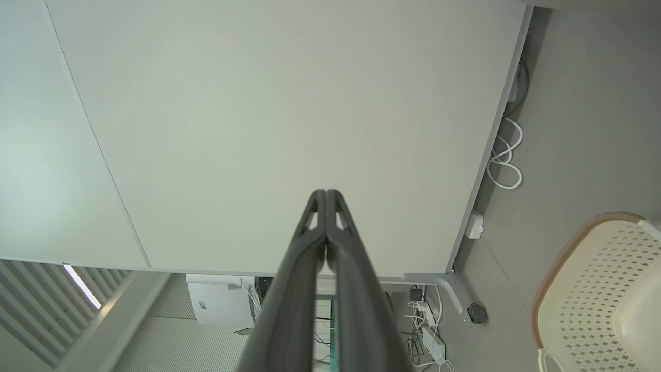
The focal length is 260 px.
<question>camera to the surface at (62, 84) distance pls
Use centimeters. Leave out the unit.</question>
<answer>64.9</answer>
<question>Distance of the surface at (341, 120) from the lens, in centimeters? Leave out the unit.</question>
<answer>69.9</answer>
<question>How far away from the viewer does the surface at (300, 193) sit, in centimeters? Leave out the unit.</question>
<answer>81.9</answer>
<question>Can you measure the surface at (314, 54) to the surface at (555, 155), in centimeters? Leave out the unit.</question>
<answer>62.7</answer>
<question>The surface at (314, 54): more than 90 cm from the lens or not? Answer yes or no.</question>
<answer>No.</answer>
